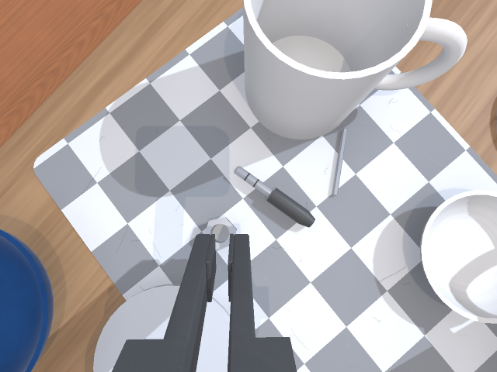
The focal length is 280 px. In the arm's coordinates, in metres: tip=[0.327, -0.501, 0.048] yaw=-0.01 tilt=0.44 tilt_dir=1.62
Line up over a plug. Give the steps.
Plug: pixel (279, 199)
Spot straight below the gripper: (227, 246)
Gap right in the image ≈ 0.036 m
Gap up in the image ≈ 0.031 m
Image right, in the arm's axes = (cos(yaw), sin(yaw)) = (cos(-0.01), sin(-0.01)) = (1.000, -0.010)
Image up, in the arm's axes = (-sin(yaw), cos(yaw)) = (0.010, 1.000)
Move = gap right × image right + gap up × image up = 0.036 × (1.000, -0.010) + 0.031 × (0.010, 1.000) = (0.036, 0.031) m
Goal = tip + move = (0.327, -0.501) + (0.036, 0.031) = (0.363, -0.470) m
Distance to move = √(0.036² + 0.031²) = 0.048 m
Lined up before moving (within 0.02 m)? 0.048 ≥ 0.02, so no
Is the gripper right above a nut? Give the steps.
Nut: pixel (227, 224)
Spot straight below the gripper: (227, 246)
Gap right in the image ≈ 0.002 m
Gap up in the image ≈ 0.015 m
Image right, in the arm's axes = (cos(yaw), sin(yaw)) = (cos(-0.01), sin(-0.01)) = (1.000, -0.010)
Image up, in the arm's axes = (-sin(yaw), cos(yaw)) = (0.010, 1.000)
Move = gap right × image right + gap up × image up = 0.002 × (1.000, -0.010) + 0.015 × (0.010, 1.000) = (0.002, 0.015) m
Goal = tip + move = (0.327, -0.501) + (0.002, 0.015) = (0.329, -0.486) m
Distance to move = √(0.002² + 0.015²) = 0.015 m
Lined up (within 0.02 m)? 0.015 < 0.02, so yes
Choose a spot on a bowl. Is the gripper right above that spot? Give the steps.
Bowl: pixel (463, 254)
Spot straight below the gripper: (227, 246)
Gap right in the image ≈ 0.161 m
Gap up in the image ≈ -0.005 m
Image right, in the arm's axes = (cos(yaw), sin(yaw)) = (cos(-0.01), sin(-0.01)) = (1.000, -0.010)
Image up, in the arm's axes = (-sin(yaw), cos(yaw)) = (0.010, 1.000)
Move = gap right × image right + gap up × image up = 0.161 × (1.000, -0.010) + (-0.005) × (0.010, 1.000) = (0.161, -0.007) m
Goal = tip + move = (0.327, -0.501) + (0.161, -0.007) = (0.488, -0.508) m
Distance to move = √(0.161² + (-0.007)²) = 0.161 m
Lined up (within 0.02 m)? 0.161 ≥ 0.02, so no
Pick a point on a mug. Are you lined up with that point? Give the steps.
Mug: pixel (335, 47)
Spot straight below the gripper: (227, 246)
Gap right in the image ≈ 0.080 m
Gap up in the image ≈ 0.145 m
Image right, in the arm's axes = (cos(yaw), sin(yaw)) = (cos(-0.01), sin(-0.01)) = (1.000, -0.010)
Image up, in the arm's axes = (-sin(yaw), cos(yaw)) = (0.010, 1.000)
Move = gap right × image right + gap up × image up = 0.080 × (1.000, -0.010) + 0.145 × (0.010, 1.000) = (0.081, 0.144) m
Goal = tip + move = (0.327, -0.501) + (0.081, 0.144) = (0.408, -0.357) m
Distance to move = √(0.081² + 0.144²) = 0.165 m
Lined up (within 0.02 m)? 0.165 ≥ 0.02, so no
